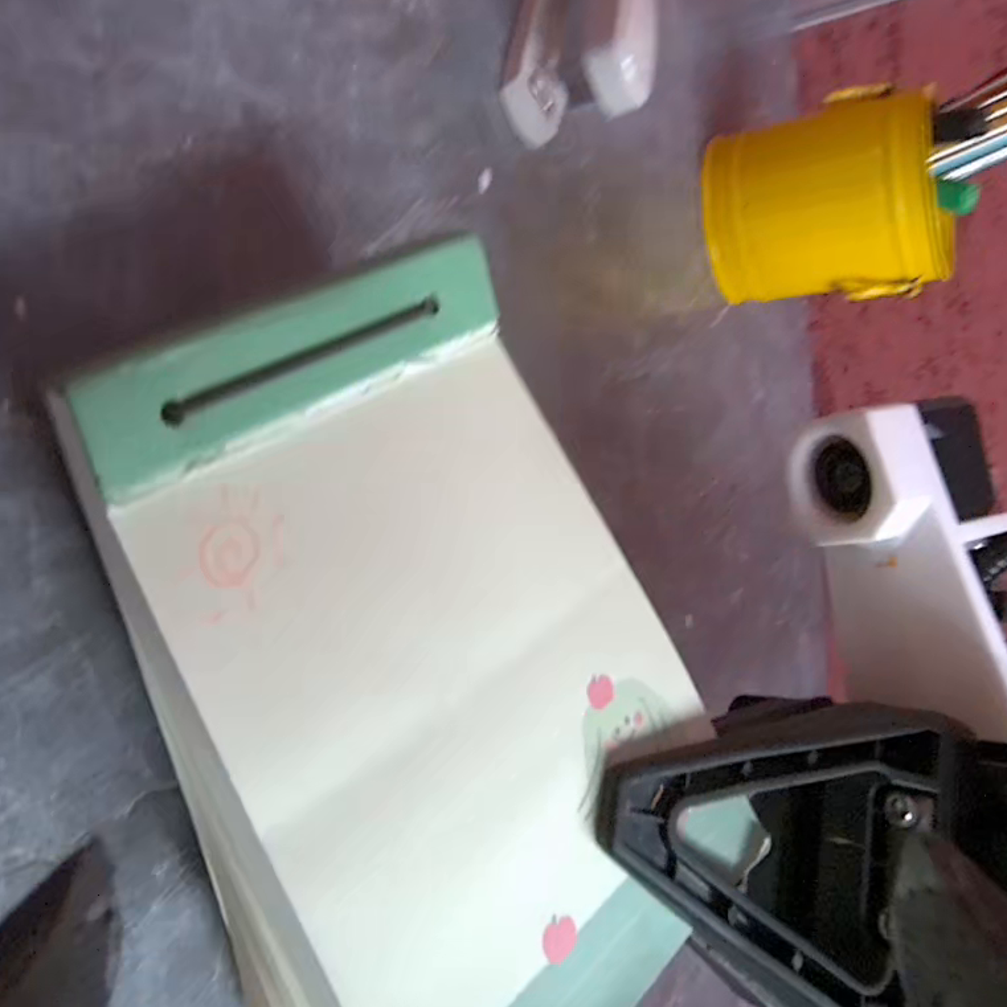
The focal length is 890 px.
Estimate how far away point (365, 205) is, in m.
0.248
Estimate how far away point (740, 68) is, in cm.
58.2
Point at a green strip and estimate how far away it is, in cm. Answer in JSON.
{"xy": [193, 396], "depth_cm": 15.4}
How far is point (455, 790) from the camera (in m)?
0.164
